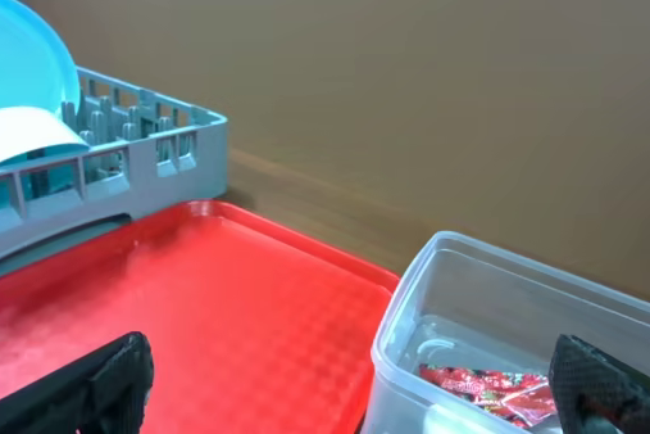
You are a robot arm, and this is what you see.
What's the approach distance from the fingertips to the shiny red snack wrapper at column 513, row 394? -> In the gripper's forward direction, the gap from the tips to the shiny red snack wrapper at column 513, row 394 measures 16.0 cm.
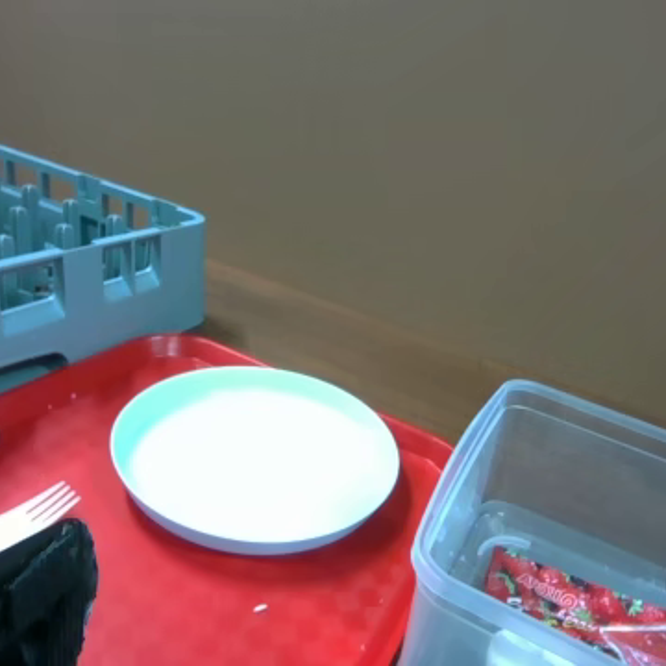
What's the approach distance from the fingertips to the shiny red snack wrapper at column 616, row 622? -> In the gripper's forward direction, the gap from the tips to the shiny red snack wrapper at column 616, row 622 measures 15.5 cm.
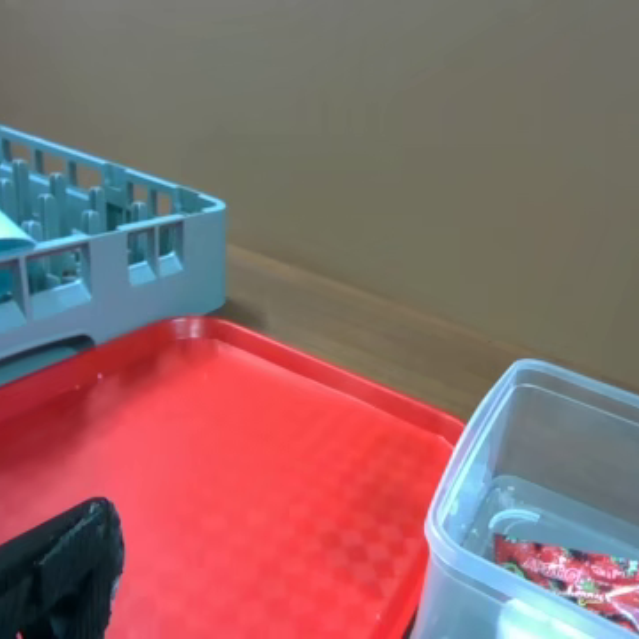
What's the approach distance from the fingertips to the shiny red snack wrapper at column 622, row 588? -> In the gripper's forward direction, the gap from the tips to the shiny red snack wrapper at column 622, row 588 measures 15.8 cm.
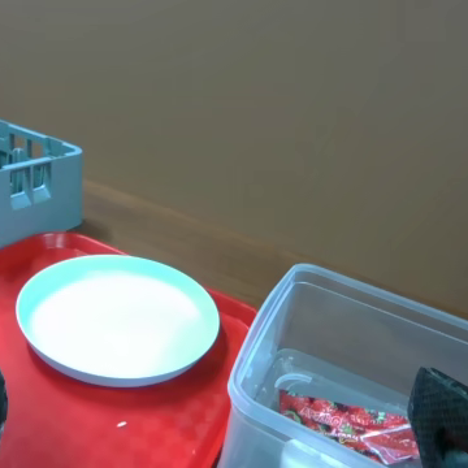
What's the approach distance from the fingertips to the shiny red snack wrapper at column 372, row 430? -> In the gripper's forward direction, the gap from the tips to the shiny red snack wrapper at column 372, row 430 measures 15.9 cm.
